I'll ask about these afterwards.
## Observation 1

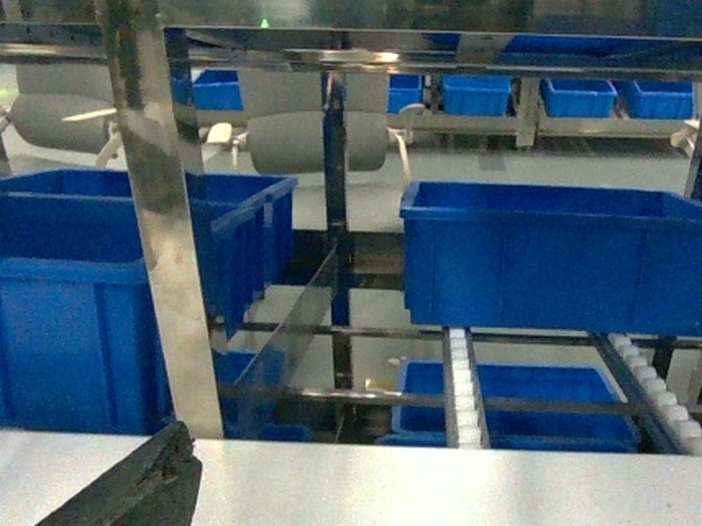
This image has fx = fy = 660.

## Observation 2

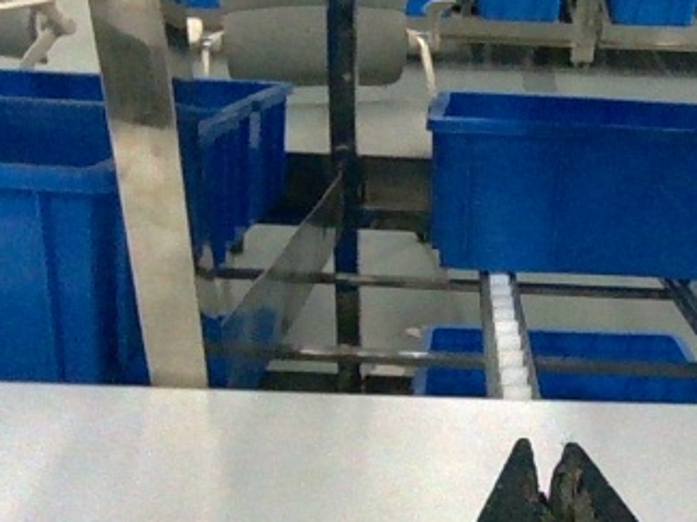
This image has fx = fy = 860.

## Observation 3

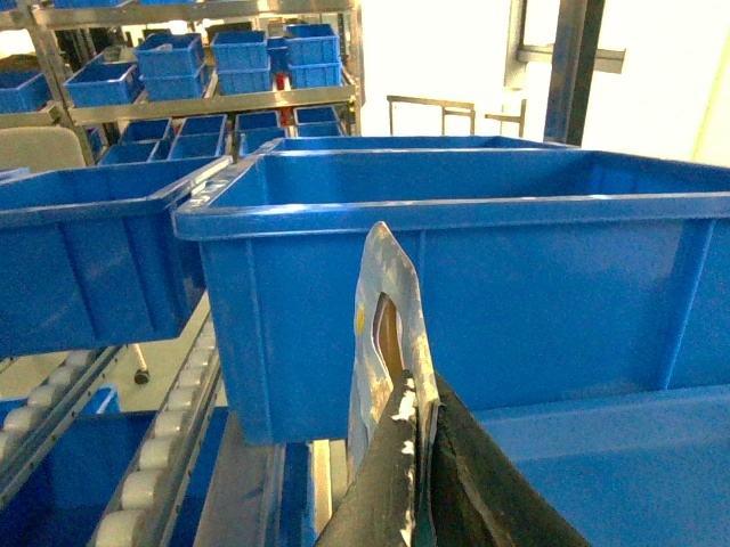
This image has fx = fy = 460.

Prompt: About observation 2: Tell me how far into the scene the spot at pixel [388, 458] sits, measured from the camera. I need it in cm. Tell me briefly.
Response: 49.6 cm.

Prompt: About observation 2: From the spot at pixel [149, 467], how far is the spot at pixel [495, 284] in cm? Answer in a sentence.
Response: That's roughly 49.6 cm.

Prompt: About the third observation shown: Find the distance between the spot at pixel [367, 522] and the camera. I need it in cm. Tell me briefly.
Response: 6.1 cm, roughly.

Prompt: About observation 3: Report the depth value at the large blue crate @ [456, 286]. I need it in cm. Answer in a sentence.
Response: I'd say 29.0 cm.

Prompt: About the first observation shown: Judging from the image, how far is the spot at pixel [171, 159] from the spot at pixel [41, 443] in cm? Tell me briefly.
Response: approx 26.4 cm

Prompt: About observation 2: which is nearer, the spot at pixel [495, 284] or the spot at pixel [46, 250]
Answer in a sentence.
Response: That's the spot at pixel [46, 250].

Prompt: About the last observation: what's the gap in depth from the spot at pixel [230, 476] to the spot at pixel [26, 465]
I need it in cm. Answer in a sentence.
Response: The gap is 10.0 cm.

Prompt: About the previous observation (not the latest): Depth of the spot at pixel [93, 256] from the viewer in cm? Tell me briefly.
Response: Close to 61.8 cm.

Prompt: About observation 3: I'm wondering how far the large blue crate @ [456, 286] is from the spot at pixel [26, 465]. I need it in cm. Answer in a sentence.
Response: It's about 40.9 cm.

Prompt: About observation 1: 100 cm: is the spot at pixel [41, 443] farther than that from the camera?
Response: no

